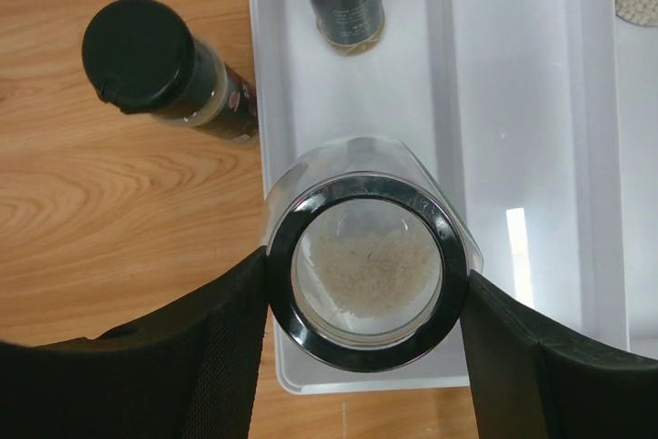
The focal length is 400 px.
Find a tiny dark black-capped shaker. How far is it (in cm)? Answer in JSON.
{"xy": [159, 73], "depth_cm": 13.9}
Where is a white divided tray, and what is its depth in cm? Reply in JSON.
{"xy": [574, 116], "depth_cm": 23.2}
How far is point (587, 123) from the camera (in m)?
0.231
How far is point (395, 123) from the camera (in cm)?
23.7
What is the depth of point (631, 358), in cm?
6.7
